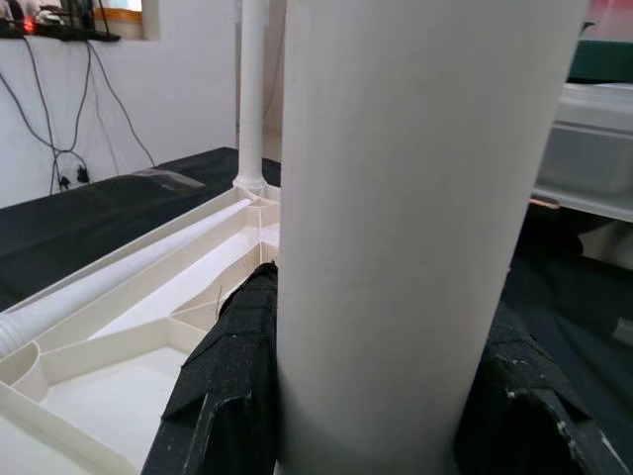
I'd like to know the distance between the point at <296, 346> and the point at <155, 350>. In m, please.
approximately 0.327 meters
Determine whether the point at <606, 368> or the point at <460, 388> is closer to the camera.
the point at <460, 388>
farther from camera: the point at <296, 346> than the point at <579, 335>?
no
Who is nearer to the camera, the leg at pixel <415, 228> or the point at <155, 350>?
the leg at pixel <415, 228>
